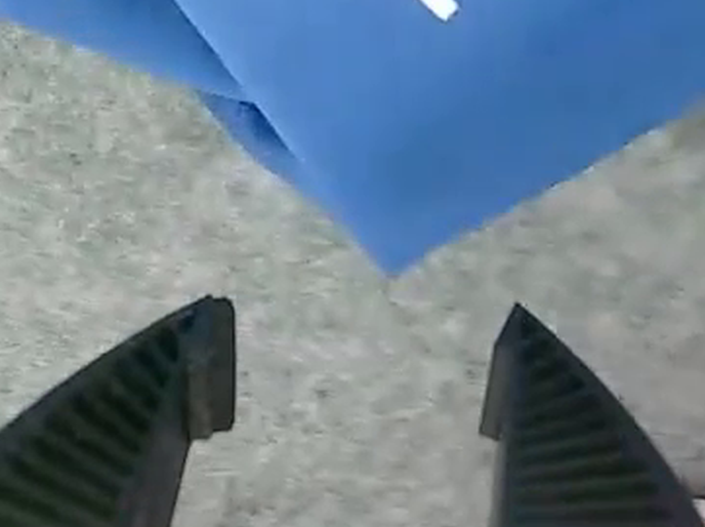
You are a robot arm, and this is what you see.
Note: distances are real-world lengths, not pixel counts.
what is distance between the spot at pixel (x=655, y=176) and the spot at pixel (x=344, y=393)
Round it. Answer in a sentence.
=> It comes to 9 centimetres.
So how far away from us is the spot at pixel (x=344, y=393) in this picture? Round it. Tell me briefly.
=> About 23 centimetres.
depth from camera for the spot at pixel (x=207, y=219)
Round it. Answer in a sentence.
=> I'd estimate 20 centimetres.
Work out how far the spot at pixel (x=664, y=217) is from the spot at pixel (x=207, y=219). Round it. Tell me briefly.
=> roughly 10 centimetres
